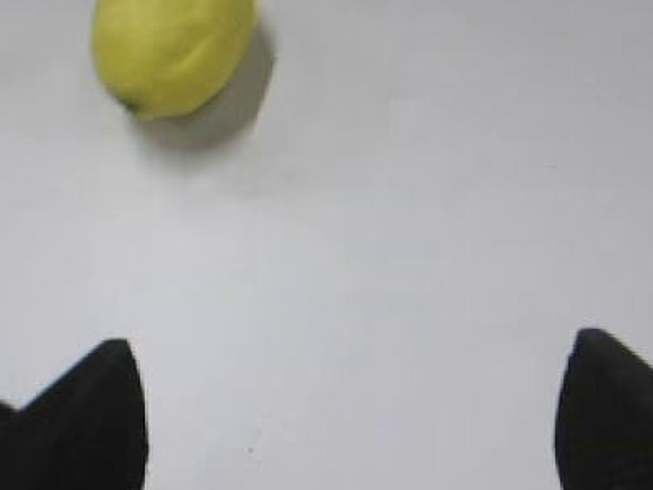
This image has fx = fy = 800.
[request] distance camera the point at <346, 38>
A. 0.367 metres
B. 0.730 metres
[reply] A. 0.367 metres
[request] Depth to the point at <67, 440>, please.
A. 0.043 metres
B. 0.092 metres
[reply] B. 0.092 metres
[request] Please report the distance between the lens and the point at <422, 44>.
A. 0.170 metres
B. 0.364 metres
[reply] B. 0.364 metres
